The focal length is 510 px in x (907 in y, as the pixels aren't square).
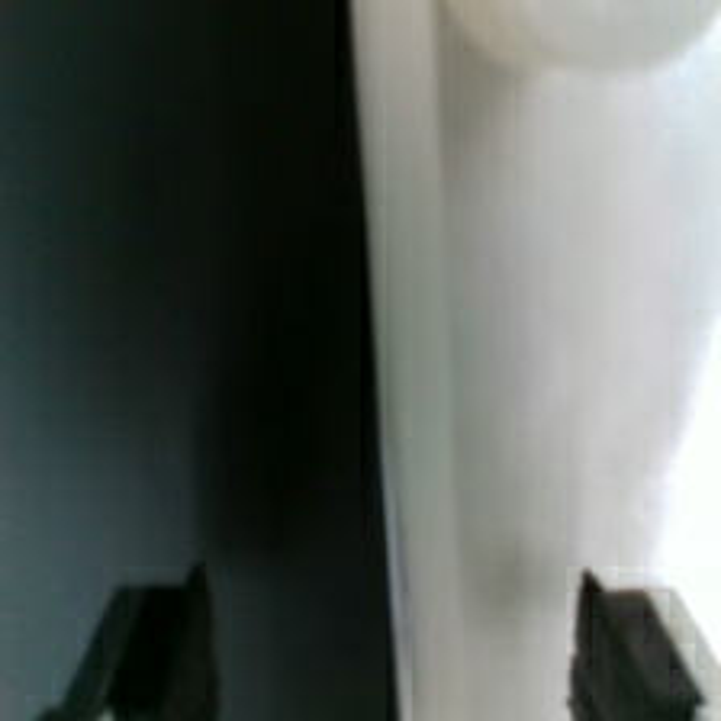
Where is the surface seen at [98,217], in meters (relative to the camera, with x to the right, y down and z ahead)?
(-0.051, -0.015, 0.098)

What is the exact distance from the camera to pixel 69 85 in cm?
9.4

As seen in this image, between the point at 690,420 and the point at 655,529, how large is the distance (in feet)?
0.051

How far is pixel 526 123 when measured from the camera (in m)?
0.099

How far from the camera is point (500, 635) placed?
0.117 metres

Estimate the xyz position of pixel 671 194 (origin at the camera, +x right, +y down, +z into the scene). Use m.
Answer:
(0.061, -0.018, 0.103)

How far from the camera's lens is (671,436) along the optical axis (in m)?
0.111

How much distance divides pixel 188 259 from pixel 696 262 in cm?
10.3

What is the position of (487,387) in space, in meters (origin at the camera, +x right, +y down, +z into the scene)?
(0.026, 0.004, 0.108)

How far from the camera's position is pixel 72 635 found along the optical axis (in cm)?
11.2

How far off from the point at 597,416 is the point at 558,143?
35mm

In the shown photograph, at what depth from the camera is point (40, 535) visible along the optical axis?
4.23 inches

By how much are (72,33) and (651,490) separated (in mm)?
128

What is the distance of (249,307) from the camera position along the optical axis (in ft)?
0.336

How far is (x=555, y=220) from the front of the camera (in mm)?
102

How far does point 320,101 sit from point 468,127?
29 mm

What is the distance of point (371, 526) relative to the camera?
0.112 metres

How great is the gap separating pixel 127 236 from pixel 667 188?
10.7 cm
